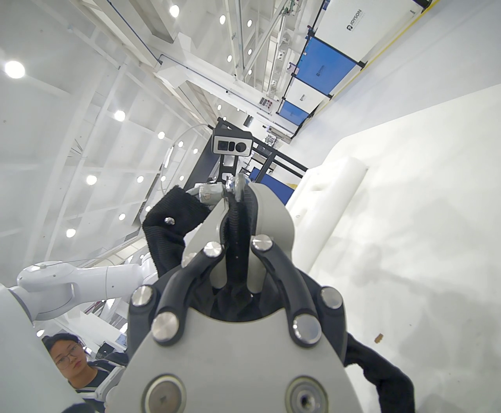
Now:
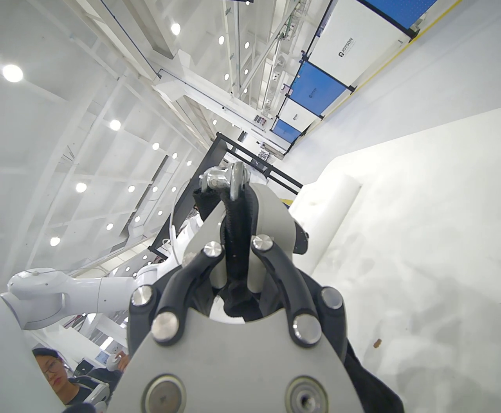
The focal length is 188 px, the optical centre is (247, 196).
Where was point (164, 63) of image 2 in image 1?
[164, 49]
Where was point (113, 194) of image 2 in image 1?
[123, 185]
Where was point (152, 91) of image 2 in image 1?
[154, 78]
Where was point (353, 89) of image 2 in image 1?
[363, 65]
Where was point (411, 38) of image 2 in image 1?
[423, 8]
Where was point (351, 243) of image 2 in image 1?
[355, 230]
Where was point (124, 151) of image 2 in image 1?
[130, 141]
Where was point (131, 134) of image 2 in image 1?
[136, 124]
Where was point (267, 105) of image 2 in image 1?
[272, 86]
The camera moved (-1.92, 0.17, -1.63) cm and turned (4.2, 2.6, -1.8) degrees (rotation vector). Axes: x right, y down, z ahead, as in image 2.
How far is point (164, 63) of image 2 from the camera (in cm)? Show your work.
Same point in image 1: (164, 49)
Lens distortion: too large to triangulate
Depth ≈ 354.6 cm
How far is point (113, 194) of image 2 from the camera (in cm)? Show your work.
Same point in image 1: (123, 185)
Lens distortion: small
With the camera's turn undone = (123, 185) rotated by (-4.2, -2.6, 1.8) degrees = (111, 195)
Parallax in x = 111 - 113 = -2 px, too small to triangulate
Depth ≈ 442.3 cm
